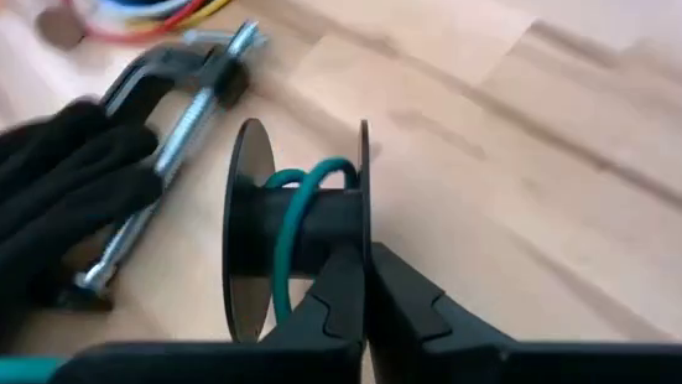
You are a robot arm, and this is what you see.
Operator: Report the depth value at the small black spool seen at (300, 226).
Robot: About 10.7 centimetres
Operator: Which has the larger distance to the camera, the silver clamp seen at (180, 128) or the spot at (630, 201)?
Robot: The silver clamp seen at (180, 128)
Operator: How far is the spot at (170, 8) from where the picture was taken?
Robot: About 23.8 centimetres
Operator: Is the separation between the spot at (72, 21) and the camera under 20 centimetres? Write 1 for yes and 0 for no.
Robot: 0
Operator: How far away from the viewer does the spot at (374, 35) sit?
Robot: About 20.1 centimetres
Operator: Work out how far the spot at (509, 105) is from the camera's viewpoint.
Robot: About 16.7 centimetres
